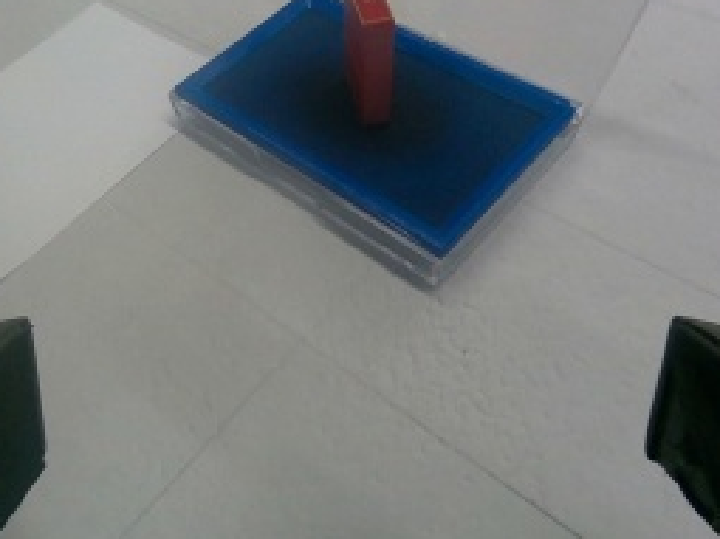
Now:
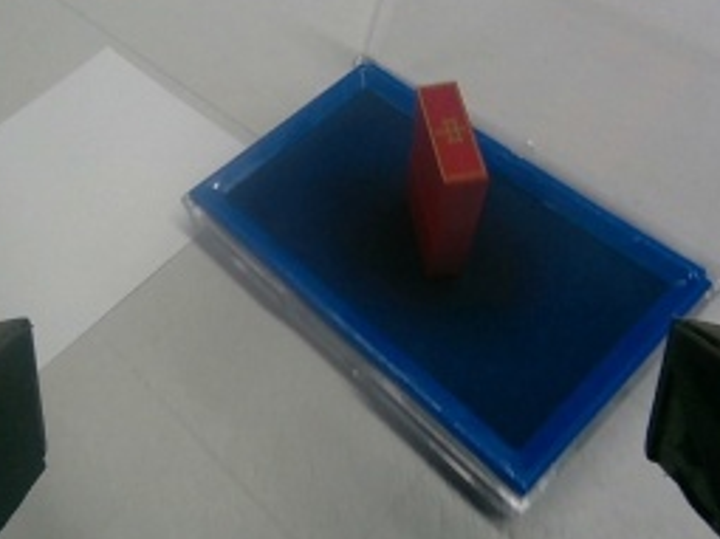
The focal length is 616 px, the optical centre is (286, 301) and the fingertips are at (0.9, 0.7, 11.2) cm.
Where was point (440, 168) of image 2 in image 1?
[360, 18]
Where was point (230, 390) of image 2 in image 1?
[217, 228]
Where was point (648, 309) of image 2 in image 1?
[528, 130]
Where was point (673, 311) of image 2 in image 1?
[548, 131]
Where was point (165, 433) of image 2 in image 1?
[167, 260]
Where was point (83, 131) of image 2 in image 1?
[80, 64]
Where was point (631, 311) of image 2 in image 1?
[515, 133]
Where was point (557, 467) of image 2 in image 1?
[468, 238]
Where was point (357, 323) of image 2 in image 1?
[313, 159]
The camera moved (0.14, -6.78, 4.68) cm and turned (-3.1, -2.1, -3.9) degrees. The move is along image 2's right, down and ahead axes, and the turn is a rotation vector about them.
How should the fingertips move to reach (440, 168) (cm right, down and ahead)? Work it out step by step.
Same point in image 1: (360, 18)
Lens distortion: small
Corrected for the turn = (360, 18) rotated by (3.1, 2.1, 3.9) degrees = (406, -18)
Disparity in y = -18 - 168 = -186 px
Pixels from centre = -18 - 301 = -319 px
Depth = (focal length × move down - pixels from centre × move ahead) / disparity = (616 × (-6.78) - (-319) × 4.68) / (-186) = (-4176.48 - (-1492.92)) / (-186) = -2683.56 / (-186) = 14.4 cm
Right of the camera = (x - centre x) × depth / focal length = (440 - 286) × 14.4 / 616 = 3.6 cm
Down from the camera = (y - centre y) × depth / focal length = (168 - 301) × 14.4 / 616 = -3.1 cm
Offset = (right, down, depth) - fingertips = (3.6, -3.1, 14.4) - (0.9, 0.7, 11.2) = (2.7, -3.8, 3.2) cm
Between the fingers? no
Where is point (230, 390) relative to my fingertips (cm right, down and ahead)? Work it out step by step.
Same point in image 1: (217, 228)
Lens distortion: small
Corrected for the turn = (217, 228) rotated by (3.1, 2.1, 3.9) degrees = (246, 190)
Disparity in y = 190 - 390 = -200 px
Pixels from centre = 190 - 301 = -111 px
Depth = (focal length × move down - pixels from centre × move ahead) / disparity = (616 × (-6.78) - (-111) × 4.68) / (-200) = (-4176.48 - (-519.48)) / (-200) = -3657 / (-200) = 18.3 cm
Right of the camera = (x - centre x) × depth / focal length = (230 - 286) × 18.3 / 616 = -1.7 cm
Down from the camera = (y - centre y) × depth / focal length = (390 - 301) × 18.3 / 616 = 2.6 cm
Offset = (right, down, depth) - fingertips = (-1.7, 2.6, 18.3) - (0.9, 0.7, 11.2) = (-2.6, 1.9, 7.1) cm
Between the fingers? no
